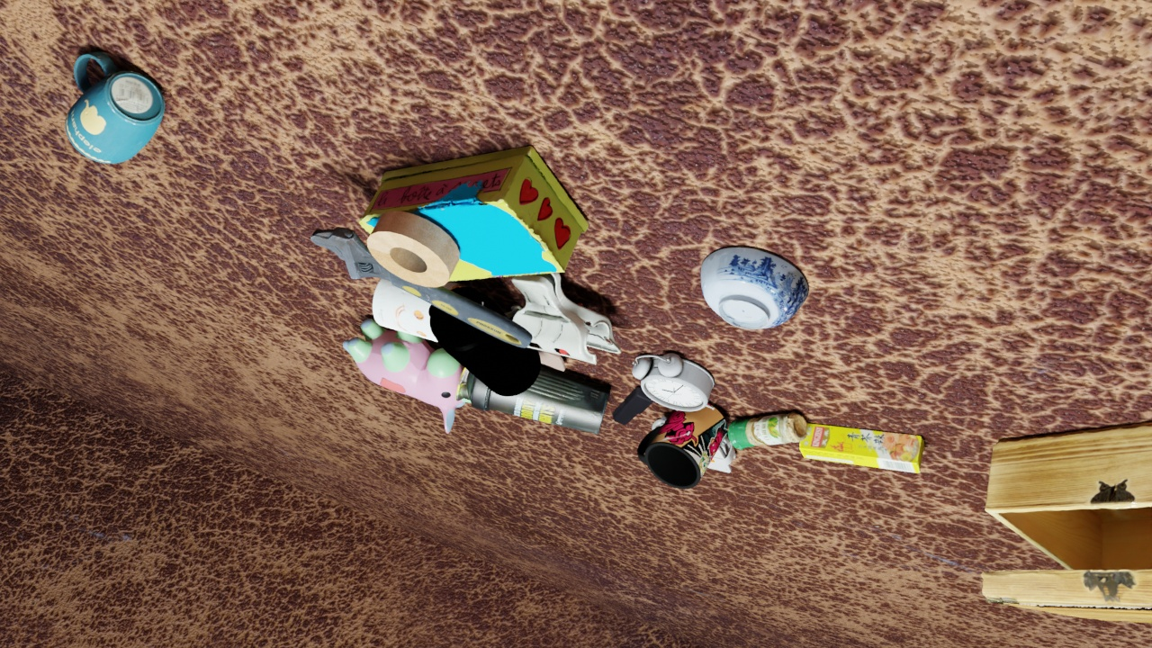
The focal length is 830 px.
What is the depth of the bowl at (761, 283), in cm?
85.0
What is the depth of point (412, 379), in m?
1.25
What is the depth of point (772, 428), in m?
1.09
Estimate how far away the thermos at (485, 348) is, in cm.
106.6
